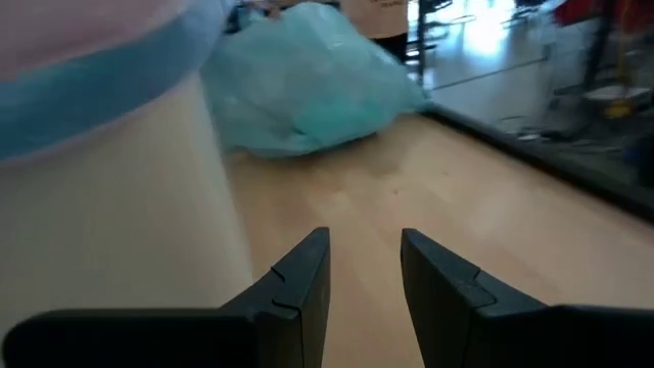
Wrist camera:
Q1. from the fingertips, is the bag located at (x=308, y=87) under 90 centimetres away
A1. yes

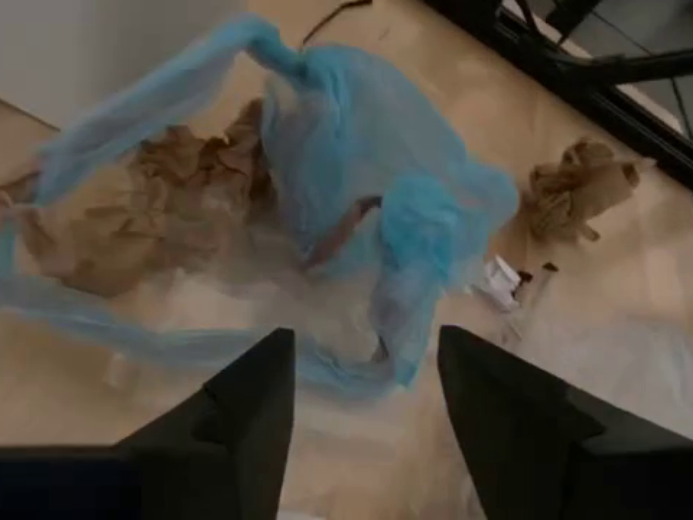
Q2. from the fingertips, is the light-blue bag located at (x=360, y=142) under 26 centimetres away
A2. yes

